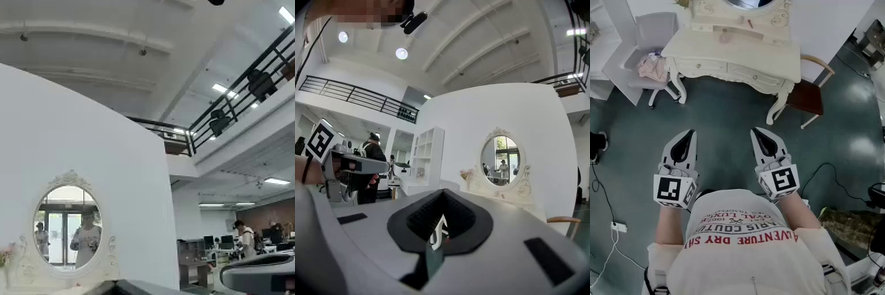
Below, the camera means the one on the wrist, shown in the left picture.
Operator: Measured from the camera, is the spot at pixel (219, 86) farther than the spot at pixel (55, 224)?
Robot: yes
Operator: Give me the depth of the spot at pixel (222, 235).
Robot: approx. 5.6 meters
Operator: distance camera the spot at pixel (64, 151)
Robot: approx. 1.2 meters
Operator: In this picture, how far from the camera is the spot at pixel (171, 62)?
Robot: approx. 5.2 meters
